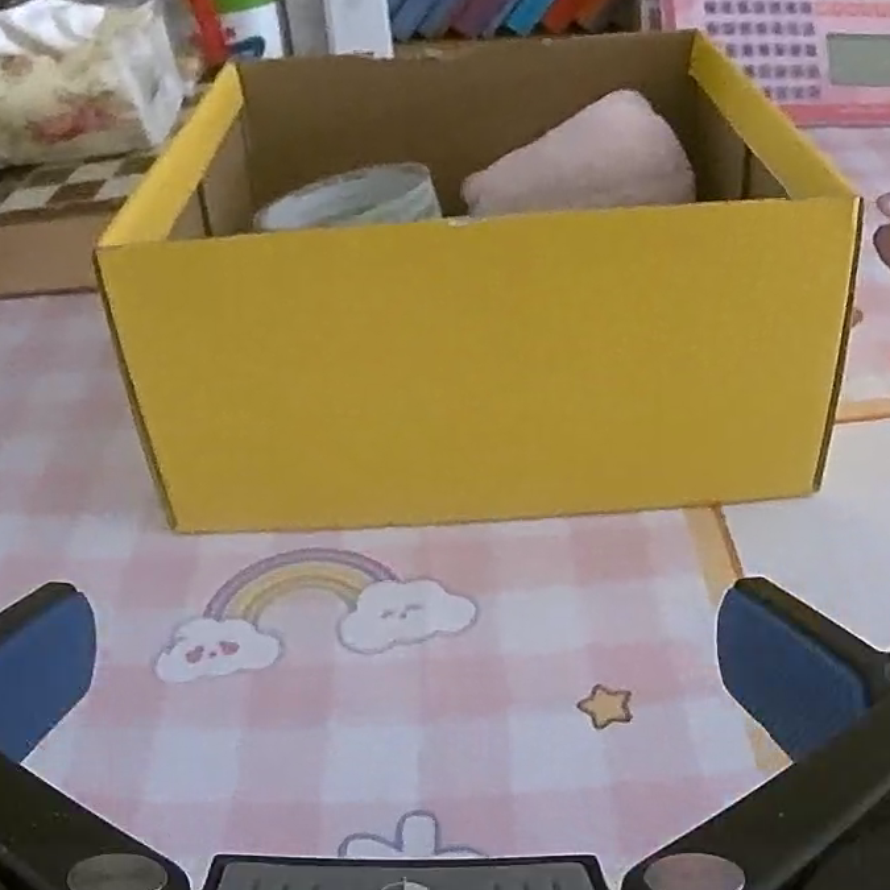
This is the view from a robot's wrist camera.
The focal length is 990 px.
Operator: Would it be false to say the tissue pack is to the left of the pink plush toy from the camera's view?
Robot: no
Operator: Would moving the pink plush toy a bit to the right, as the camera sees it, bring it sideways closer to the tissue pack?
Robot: no
